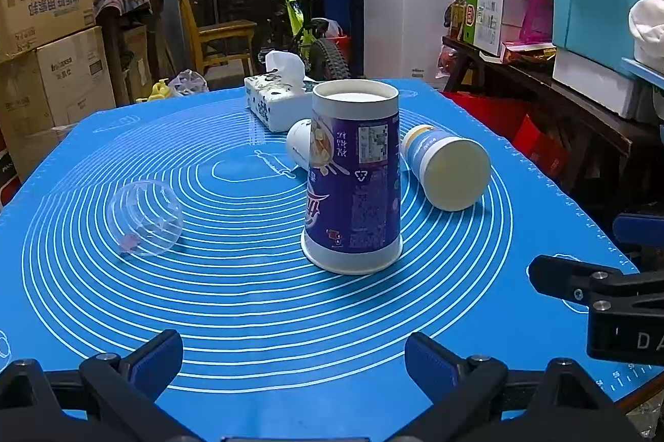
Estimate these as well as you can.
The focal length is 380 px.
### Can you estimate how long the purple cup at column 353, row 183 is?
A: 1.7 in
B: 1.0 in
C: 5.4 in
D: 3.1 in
C: 5.4 in

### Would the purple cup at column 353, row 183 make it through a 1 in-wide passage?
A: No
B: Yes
A: No

